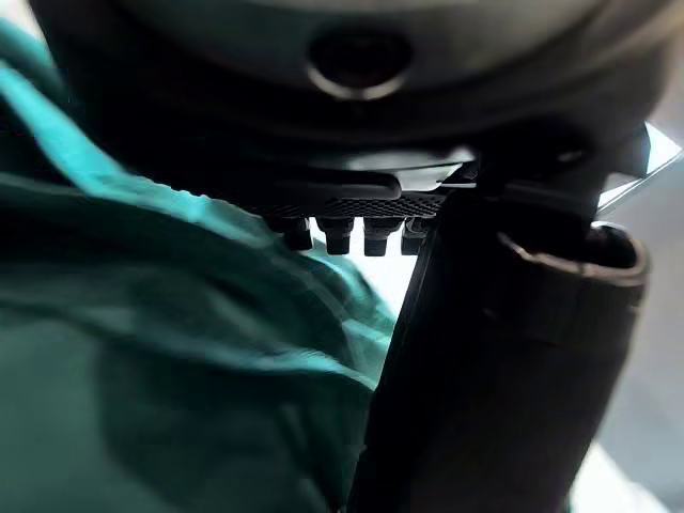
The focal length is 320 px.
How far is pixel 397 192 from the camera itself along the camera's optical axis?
2.56 inches

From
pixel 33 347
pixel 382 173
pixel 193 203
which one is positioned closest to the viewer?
pixel 382 173

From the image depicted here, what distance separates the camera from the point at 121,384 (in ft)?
0.321

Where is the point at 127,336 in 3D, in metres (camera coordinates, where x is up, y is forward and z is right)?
(-0.022, 0.110, -0.079)

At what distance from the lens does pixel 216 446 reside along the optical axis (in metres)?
0.099

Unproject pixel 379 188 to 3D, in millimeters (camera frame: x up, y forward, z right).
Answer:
(17, 64, 5)

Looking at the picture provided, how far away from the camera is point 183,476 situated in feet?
0.295

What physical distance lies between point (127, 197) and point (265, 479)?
0.128 metres

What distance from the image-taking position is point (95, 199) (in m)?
0.120

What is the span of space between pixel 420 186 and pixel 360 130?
0.062ft

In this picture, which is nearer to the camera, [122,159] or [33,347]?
[122,159]

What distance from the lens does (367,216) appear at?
83 millimetres

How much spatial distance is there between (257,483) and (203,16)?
0.113 metres

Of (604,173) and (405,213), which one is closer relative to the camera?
(604,173)

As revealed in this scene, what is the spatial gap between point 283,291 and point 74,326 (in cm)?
7.5

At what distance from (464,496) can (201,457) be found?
77mm

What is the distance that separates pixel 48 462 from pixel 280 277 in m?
0.095

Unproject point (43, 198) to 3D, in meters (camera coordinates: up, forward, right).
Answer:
(0.026, 0.109, -0.109)

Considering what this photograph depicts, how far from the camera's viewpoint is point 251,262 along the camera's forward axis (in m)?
0.143

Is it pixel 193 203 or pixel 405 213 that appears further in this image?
pixel 193 203

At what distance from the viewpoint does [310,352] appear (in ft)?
0.438

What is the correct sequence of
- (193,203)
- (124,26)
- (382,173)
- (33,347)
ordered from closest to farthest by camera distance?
1. (124,26)
2. (382,173)
3. (33,347)
4. (193,203)

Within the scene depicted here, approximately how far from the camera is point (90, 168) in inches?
5.16
